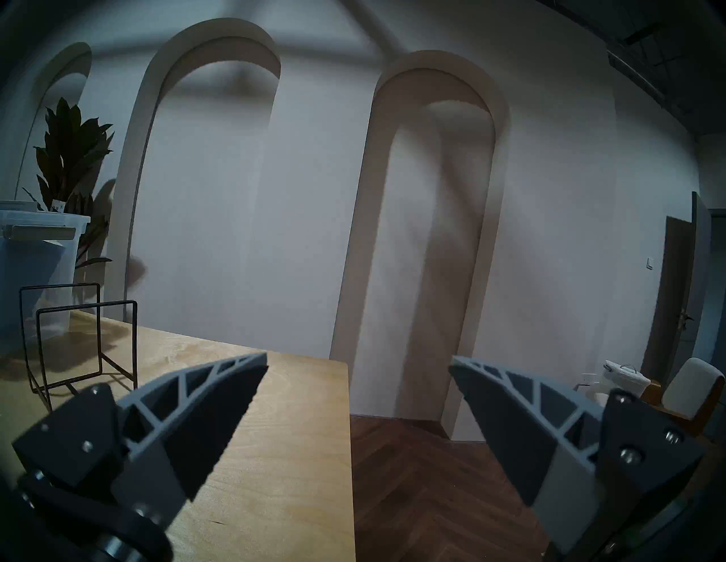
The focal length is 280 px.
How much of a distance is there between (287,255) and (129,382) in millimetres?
1059

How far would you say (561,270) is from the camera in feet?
4.939

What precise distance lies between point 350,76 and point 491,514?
7.154 ft

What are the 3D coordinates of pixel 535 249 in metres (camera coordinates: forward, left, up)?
(1.478, -0.995, 0.176)

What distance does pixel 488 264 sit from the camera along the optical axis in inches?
58.86

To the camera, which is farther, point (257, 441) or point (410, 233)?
point (410, 233)

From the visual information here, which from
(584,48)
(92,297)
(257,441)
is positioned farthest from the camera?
(584,48)

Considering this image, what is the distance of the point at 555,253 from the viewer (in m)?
1.492

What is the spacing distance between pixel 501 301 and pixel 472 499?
999mm

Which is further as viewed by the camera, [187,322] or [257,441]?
[187,322]

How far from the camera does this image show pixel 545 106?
1.407 m

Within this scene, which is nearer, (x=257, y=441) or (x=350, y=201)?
(x=257, y=441)

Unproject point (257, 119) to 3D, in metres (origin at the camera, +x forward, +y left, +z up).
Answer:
(1.461, 0.572, 0.905)

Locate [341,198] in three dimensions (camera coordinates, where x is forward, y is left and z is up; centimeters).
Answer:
(137.0, 8.6, 40.9)

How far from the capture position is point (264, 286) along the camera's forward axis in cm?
138.2

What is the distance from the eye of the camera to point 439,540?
876mm

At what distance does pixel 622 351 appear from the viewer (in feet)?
5.963

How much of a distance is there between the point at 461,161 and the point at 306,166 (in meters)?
0.921

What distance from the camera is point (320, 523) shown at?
0.220 meters

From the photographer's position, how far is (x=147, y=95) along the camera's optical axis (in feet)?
4.213

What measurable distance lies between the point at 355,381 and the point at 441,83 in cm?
189.7

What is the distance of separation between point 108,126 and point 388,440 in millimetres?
2280

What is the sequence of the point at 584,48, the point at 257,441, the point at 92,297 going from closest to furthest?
1. the point at 257,441
2. the point at 92,297
3. the point at 584,48
